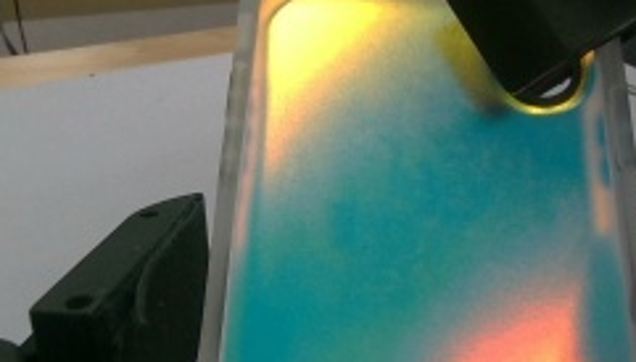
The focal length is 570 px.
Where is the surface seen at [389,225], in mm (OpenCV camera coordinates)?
(11, 7, 88)

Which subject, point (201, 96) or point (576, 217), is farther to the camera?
point (201, 96)

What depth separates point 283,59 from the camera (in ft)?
0.336

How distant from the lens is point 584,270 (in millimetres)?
80

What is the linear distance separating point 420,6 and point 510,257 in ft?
0.159

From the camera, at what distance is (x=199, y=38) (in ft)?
1.674

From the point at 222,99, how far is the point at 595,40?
0.299 m

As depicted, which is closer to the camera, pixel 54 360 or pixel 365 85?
pixel 54 360

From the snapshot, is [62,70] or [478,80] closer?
[478,80]

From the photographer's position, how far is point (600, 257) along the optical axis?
80 millimetres

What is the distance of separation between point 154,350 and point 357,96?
0.051m

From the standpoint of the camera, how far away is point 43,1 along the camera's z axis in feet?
5.073

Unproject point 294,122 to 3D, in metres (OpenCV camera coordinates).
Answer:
(-0.004, -0.010, 0.097)

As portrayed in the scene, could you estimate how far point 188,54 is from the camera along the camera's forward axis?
480 millimetres

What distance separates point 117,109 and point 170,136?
4.4cm

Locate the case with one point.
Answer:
(402, 236)

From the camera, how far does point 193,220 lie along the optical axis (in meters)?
0.085

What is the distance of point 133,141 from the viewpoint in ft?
1.053
